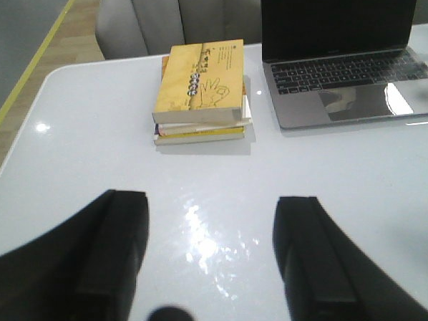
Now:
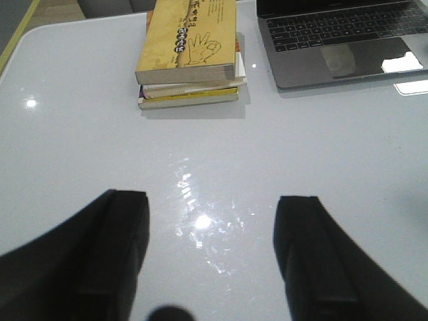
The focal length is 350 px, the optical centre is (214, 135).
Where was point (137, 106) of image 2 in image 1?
[153, 142]
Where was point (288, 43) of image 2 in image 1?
[290, 86]
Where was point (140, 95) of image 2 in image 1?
[155, 132]
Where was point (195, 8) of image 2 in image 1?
[206, 56]
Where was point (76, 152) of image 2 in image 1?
[97, 184]
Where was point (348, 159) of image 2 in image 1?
[344, 195]
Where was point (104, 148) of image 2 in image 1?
[123, 180]
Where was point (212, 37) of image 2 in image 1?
[221, 83]
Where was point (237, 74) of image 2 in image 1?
[244, 116]
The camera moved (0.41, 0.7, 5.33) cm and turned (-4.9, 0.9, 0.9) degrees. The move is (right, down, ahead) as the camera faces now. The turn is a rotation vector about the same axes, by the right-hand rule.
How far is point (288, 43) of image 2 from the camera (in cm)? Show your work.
Same point in image 1: (290, 86)
Lens distortion: small
With the camera's turn undone = (290, 86) rotated by (4.9, -0.9, -0.9) degrees = (284, 54)
Shift in y = 54 − 43 = 11 px
Pixels from centre = 54 − 135 = -81 px
Depth = (focal length × move down − pixels from centre × move ahead) ÷ shift = (350 × 0.7 − (-81) × 5.33) ÷ 11 = (245 − (-431.73)) ÷ 11 = 676.73 ÷ 11 = 61.5 cm
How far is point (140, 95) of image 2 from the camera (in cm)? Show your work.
Same point in image 1: (155, 132)
Lens distortion: small
With the camera's turn undone = (155, 132) rotated by (4.9, -0.9, -0.9) degrees = (149, 103)
Shift in x = 149 − 140 = 9 px, too small to triangulate
Estimated depth ≈ 54.3 cm
